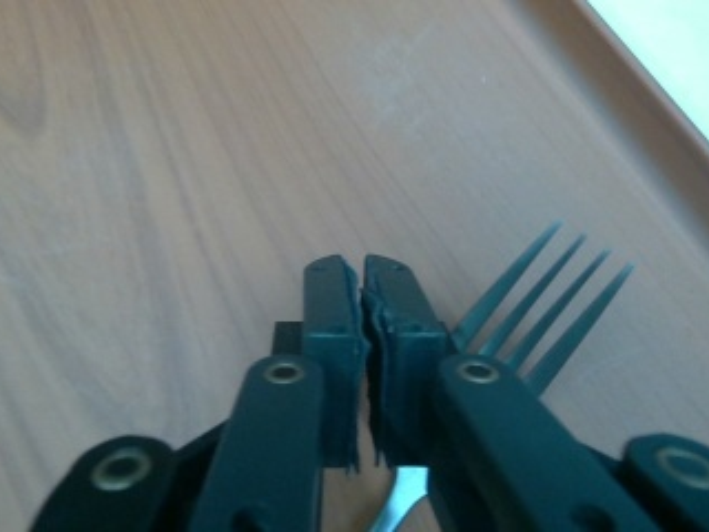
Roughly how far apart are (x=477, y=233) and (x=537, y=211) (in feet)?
0.06

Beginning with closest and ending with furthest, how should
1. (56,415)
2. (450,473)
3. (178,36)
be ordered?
(450,473) < (56,415) < (178,36)

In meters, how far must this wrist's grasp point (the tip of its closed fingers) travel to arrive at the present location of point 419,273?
0.02

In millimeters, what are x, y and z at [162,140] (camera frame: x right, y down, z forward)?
(-56, -36, 135)

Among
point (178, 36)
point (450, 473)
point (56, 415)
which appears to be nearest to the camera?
point (450, 473)

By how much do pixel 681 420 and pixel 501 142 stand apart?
8.0 centimetres

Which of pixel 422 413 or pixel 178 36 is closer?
pixel 422 413

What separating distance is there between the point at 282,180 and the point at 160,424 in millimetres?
71

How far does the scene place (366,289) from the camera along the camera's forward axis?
0.298 ft

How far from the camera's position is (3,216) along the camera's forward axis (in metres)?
0.13

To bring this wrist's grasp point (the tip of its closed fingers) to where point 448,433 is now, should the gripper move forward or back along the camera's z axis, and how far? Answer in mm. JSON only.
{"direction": "back", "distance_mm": 47}

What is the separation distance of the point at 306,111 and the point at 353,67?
0.065 ft

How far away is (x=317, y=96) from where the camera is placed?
14.0 centimetres

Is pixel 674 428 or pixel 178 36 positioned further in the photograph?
pixel 178 36

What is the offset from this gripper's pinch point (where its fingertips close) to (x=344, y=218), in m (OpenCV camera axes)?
(-0.002, -0.019, 0.017)

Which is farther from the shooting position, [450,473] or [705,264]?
[705,264]

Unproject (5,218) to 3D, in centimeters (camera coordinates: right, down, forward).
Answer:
(-9.9, -1.4, 12.7)

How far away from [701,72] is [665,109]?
21mm

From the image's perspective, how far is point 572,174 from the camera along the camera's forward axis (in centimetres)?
13.4

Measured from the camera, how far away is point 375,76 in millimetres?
142

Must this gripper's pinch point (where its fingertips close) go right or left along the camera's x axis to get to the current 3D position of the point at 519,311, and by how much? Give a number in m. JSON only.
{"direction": "right", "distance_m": 0.042}

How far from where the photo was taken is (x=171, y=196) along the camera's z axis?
0.427 ft

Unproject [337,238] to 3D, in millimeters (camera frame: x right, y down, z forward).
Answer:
(-5, -7, 128)

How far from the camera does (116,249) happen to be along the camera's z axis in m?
0.13

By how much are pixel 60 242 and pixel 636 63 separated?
17.2 centimetres

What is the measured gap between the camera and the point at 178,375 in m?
0.12

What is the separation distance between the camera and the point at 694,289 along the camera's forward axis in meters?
0.13
